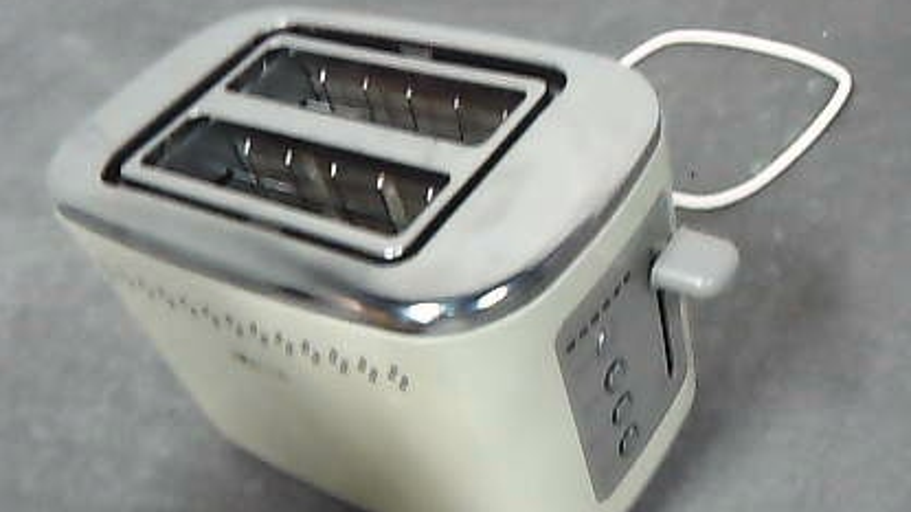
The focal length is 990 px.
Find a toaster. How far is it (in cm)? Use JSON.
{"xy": [398, 245], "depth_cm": 33.0}
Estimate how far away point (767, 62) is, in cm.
66.3
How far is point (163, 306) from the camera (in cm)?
41.5
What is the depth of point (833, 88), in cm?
63.1
